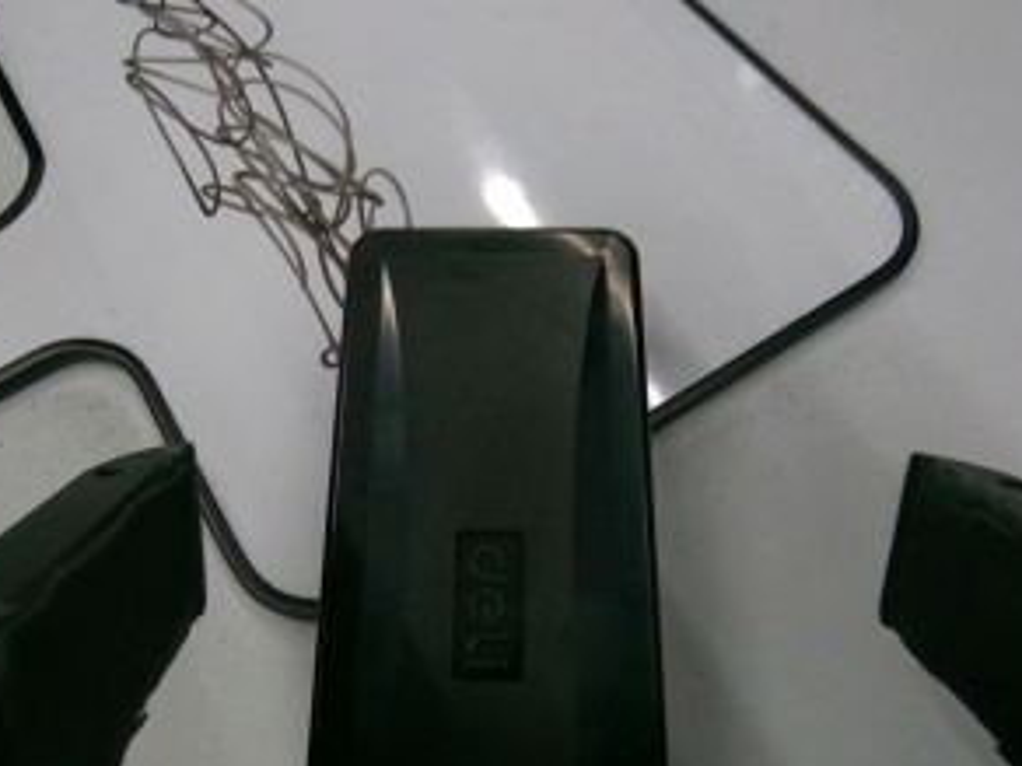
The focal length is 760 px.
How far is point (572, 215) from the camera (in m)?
0.168
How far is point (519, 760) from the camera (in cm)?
10.0
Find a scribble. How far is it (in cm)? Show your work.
Pixel: (246, 113)
Edge pixels: (202, 203), (333, 99)
Span in the image = √((333 - 202)² + (203 - 99)²) = 167 px
Actual span ≈ 4.1 cm
Depth = focal length × actual span / span in the image = 760 × 4.1 / 167 = 18.7 cm
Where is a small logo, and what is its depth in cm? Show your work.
Pixel: (488, 550)
Edge pixels: (490, 533), (490, 676)
Span in the image = 676 - 533 = 143 px
Actual span ≈ 2.0 cm
Depth = focal length × actual span / span in the image = 760 × 2.0 / 143 = 10.6 cm
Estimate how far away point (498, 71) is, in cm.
18.6
